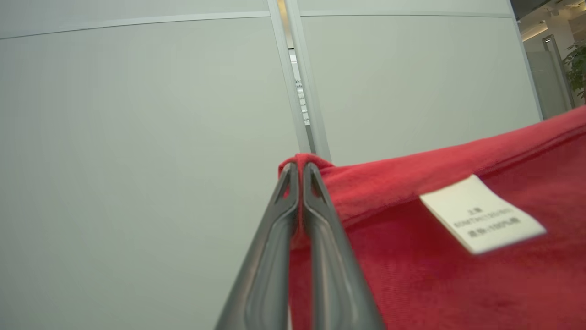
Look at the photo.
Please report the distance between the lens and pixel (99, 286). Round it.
I'd estimate 48 cm.
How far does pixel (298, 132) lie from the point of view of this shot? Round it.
The camera is 63 cm from pixel (298, 132).
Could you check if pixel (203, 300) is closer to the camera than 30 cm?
no
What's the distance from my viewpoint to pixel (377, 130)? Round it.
It's about 69 cm away.
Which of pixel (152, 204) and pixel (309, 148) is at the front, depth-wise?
Pixel (152, 204), it seems.
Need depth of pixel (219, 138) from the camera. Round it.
I'd estimate 58 cm.
